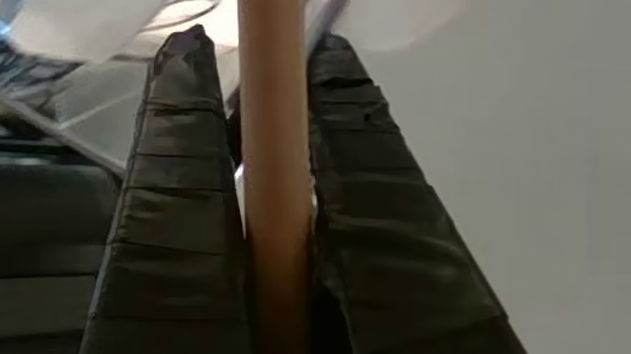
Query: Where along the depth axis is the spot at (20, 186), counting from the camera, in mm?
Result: Around 450 mm.
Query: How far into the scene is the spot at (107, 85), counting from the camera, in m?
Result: It's roughly 1.573 m from the lens.
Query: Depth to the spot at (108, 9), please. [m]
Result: Looks like 0.855 m.
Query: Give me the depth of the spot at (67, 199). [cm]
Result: It's 45.7 cm away.
